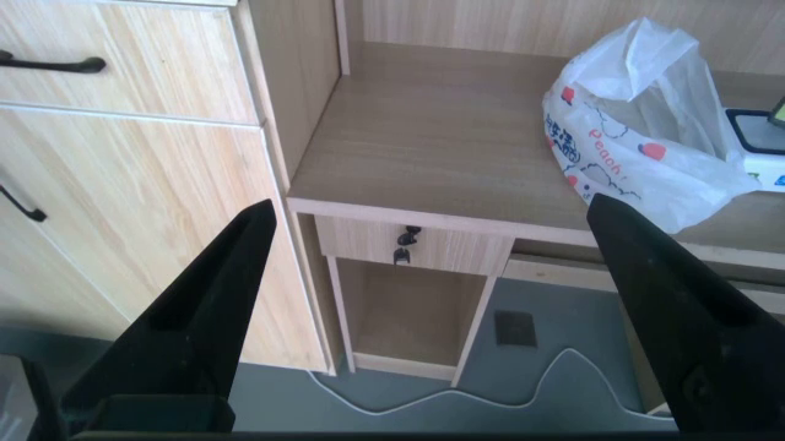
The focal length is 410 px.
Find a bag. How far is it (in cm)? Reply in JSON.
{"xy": [644, 142], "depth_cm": 46.8}
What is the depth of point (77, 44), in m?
0.395
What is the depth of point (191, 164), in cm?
49.9
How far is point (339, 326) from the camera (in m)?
0.927
